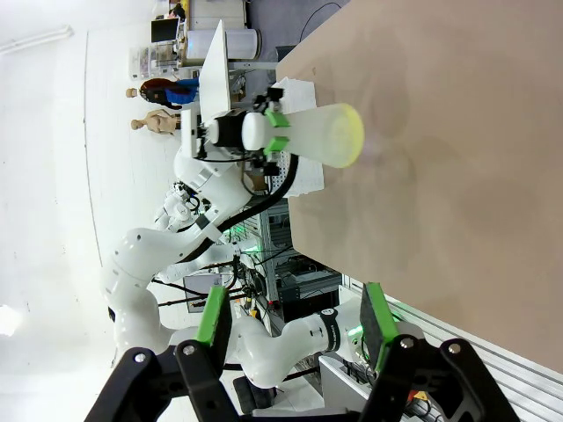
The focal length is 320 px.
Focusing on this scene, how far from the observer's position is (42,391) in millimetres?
2973

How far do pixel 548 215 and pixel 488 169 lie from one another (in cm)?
10.2

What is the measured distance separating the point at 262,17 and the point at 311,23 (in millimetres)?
1230

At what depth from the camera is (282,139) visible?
1.458 ft

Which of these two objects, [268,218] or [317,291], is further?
[317,291]

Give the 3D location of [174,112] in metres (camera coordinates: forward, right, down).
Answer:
(3.810, -1.384, -1.355)

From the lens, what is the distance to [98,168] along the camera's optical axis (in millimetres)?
3395

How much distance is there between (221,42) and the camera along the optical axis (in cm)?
158.1

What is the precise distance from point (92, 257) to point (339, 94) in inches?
148.91

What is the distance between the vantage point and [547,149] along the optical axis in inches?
10.32

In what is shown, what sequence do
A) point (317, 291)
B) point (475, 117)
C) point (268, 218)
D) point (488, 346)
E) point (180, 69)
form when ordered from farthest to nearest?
point (180, 69) → point (317, 291) → point (268, 218) → point (488, 346) → point (475, 117)

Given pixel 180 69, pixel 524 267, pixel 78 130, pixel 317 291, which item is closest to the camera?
pixel 524 267

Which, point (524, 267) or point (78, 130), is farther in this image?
point (78, 130)

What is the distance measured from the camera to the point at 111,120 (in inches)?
134.11

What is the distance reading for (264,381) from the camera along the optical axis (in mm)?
713

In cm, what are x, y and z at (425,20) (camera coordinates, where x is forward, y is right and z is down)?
(38.4, 21.4, -29.6)

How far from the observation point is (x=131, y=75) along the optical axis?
135.28 inches

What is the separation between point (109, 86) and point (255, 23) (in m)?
1.95

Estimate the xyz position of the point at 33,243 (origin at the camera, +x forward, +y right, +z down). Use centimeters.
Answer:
(310.3, -306.0, 31.3)

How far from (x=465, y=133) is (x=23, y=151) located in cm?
435.1

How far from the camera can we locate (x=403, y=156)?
0.50 metres

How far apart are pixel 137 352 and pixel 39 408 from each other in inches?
190.96

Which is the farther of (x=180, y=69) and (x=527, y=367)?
(x=180, y=69)
